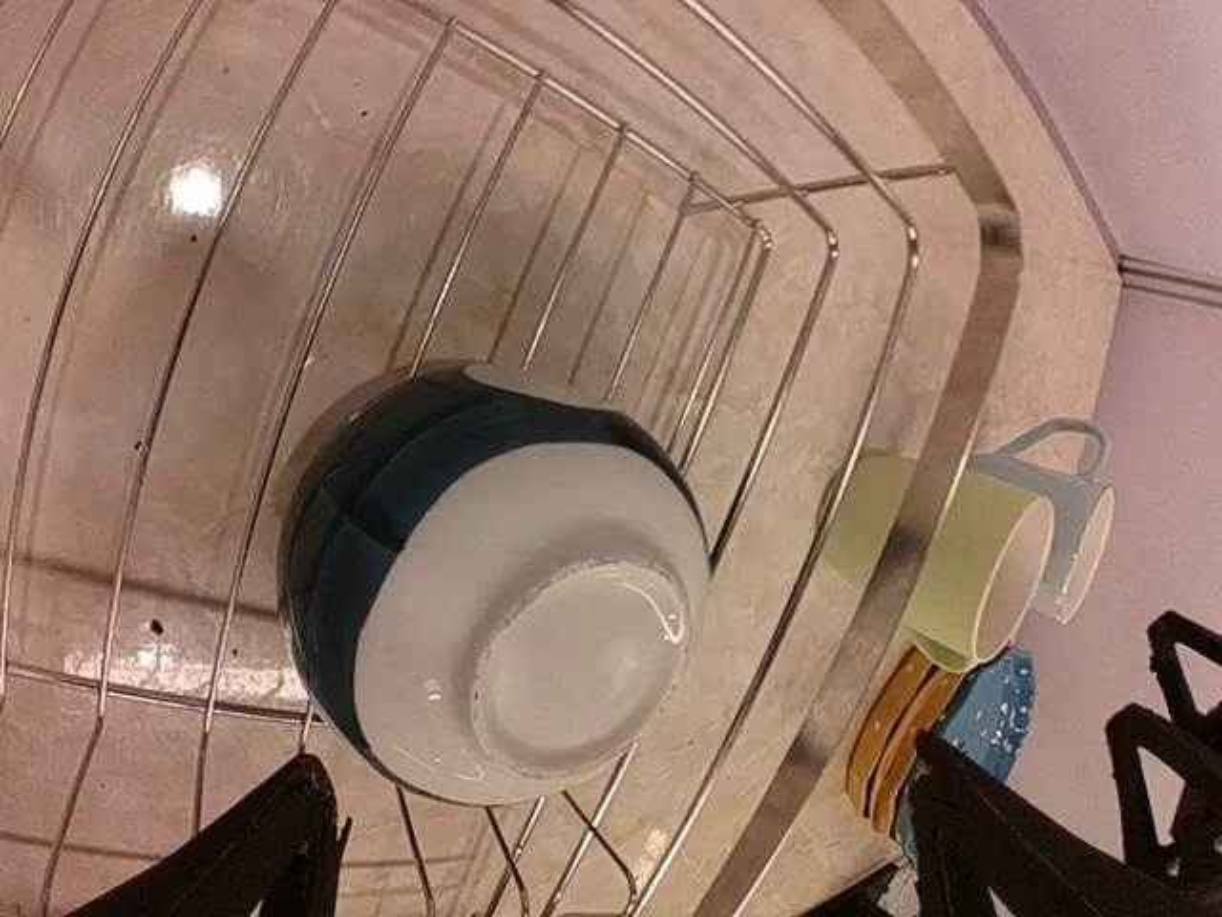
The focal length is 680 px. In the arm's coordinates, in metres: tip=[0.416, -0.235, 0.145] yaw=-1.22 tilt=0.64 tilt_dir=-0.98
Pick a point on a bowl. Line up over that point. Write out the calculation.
Bowl: pixel (493, 549)
Spot straight below the gripper: (498, 674)
Offset right in the image ≈ 0.005 m
Offset up in the image ≈ 0.023 m
Image right, in the arm's axes = (cos(yaw), sin(yaw)) = (cos(-1.22), sin(-1.22)) = (0.344, -0.939)
Image up, in the arm's axes = (-sin(yaw), cos(yaw)) = (0.939, 0.344)
Move = offset right · image right + offset up · image up = 0.005 · (0.344, -0.939) + 0.023 · (0.939, 0.344) = (0.023, 0.003) m
Target = tip + move = (0.416, -0.235) + (0.023, 0.003) = (0.439, -0.232) m
Length of the move = √(0.023² + 0.003²) = 0.023 m
Already lined up (within 0.02 m)? 0.023 ≥ 0.02, so no
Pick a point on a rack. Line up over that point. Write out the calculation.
Rack: pixel (652, 352)
Spot straight below the gripper: (498, 674)
Offset right in the image ≈ 0.108 m
Offset up in the image ≈ 0.040 m
Image right, in the arm's axes = (cos(yaw), sin(yaw)) = (cos(-1.22), sin(-1.22)) = (0.344, -0.939)
Image up, in the arm's axes = (-sin(yaw), cos(yaw)) = (0.939, 0.344)
Move = offset right · image right + offset up · image up = 0.108 · (0.344, -0.939) + 0.040 · (0.939, 0.344) = (0.075, -0.088) m
Target = tip + move = (0.416, -0.235) + (0.075, -0.088) = (0.491, -0.323) m
Length of the move = √(0.075² + (-0.088)²) = 0.116 m
Already lined up (within 0.02 m)? 0.116 ≥ 0.02, so no
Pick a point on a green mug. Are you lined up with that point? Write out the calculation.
Green mug: pixel (986, 558)
Spot straight below the gripper: (498, 674)
Offset right in the image ≈ 0.207 m
Offset up in the image ≈ -0.040 m (measured in the arm's xy plane; from this camera angle, the point appears above the landing spot)
Image right, in the arm's axes = (cos(yaw), sin(yaw)) = (cos(-1.22), sin(-1.22)) = (0.344, -0.939)
Image up, in the arm's axes = (-sin(yaw), cos(yaw)) = (0.939, 0.344)
Move = offset right · image right + offset up · image up = 0.207 · (0.344, -0.939) + (-0.040) · (0.939, 0.344) = (0.034, -0.208) m
Target = tip + move = (0.416, -0.235) + (0.034, -0.208) = (0.450, -0.443) m
Length of the move = √(0.034² + (-0.208)²) = 0.211 m
Lined up (within 0.02 m)? 0.211 ≥ 0.02, so no
